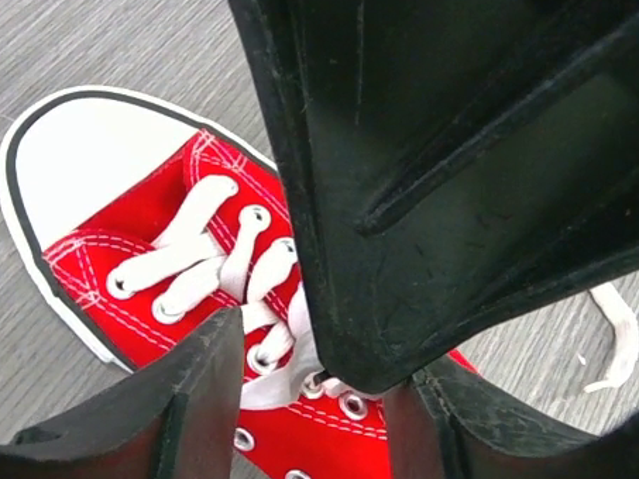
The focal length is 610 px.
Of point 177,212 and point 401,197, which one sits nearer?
point 401,197

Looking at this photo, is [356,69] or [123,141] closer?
[356,69]

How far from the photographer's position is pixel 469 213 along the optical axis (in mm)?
79

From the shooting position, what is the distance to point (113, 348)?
188 mm

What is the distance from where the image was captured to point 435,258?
0.279ft

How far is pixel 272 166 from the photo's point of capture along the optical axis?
0.721 feet

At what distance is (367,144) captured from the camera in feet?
0.249

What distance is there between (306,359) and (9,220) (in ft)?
0.350

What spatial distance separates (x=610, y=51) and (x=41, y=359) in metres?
0.208

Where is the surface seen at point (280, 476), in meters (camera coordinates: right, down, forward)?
(-0.011, 0.068, 0.172)

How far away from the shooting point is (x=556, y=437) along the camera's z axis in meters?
0.075

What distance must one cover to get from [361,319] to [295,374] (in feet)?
0.281

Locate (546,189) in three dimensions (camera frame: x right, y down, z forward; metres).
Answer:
(0.028, -0.006, 0.075)

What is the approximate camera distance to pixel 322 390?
0.595 feet

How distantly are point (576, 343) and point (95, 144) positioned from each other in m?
0.196

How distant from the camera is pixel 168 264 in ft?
0.606

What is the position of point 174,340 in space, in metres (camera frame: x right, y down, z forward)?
(-0.043, 0.029, 0.178)

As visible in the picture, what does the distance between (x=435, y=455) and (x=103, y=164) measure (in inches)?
6.18

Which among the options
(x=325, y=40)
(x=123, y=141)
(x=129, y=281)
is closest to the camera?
(x=325, y=40)

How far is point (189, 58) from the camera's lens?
27.2 centimetres

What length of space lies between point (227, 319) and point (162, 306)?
0.046 m

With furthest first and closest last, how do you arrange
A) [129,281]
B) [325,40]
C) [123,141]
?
1. [123,141]
2. [129,281]
3. [325,40]

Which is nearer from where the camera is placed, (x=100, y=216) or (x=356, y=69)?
(x=356, y=69)
